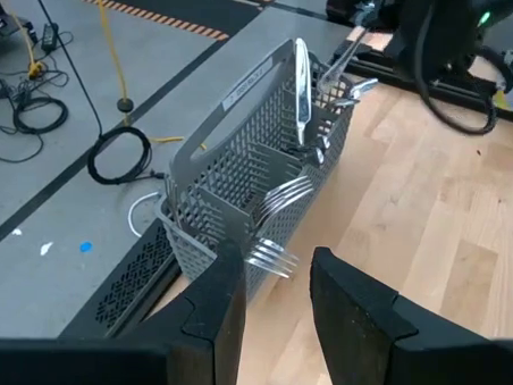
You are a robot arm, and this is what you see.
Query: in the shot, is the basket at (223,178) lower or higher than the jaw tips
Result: higher
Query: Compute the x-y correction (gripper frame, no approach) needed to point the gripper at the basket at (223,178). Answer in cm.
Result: left: 4.3 cm / down: 6.8 cm
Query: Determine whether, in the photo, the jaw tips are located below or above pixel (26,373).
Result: above
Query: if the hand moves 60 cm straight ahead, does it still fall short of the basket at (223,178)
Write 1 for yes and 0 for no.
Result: 0
